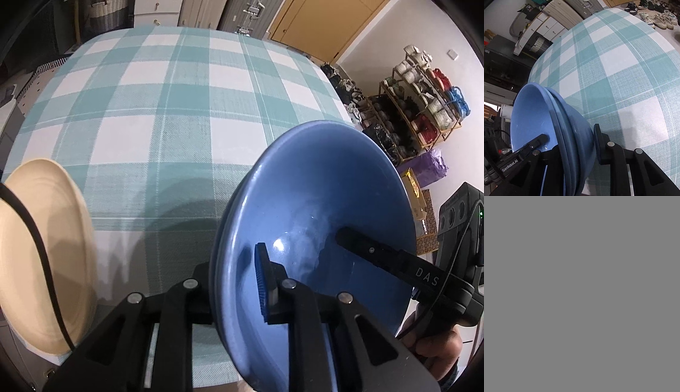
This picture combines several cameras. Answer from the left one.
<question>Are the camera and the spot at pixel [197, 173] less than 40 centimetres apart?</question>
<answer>yes</answer>
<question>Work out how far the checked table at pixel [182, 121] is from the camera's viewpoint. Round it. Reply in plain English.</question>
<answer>It's 21 centimetres away.</answer>
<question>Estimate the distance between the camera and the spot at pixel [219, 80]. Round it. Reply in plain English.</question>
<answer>26 centimetres.</answer>
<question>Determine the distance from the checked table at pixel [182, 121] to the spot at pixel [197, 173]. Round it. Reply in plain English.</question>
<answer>About 8 centimetres, straight-line.</answer>
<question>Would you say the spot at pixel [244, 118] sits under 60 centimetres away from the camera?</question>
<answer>yes</answer>
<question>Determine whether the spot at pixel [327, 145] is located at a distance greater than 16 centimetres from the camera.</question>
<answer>no</answer>
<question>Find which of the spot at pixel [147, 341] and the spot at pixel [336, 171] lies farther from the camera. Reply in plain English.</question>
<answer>The spot at pixel [336, 171] is the more distant one.</answer>
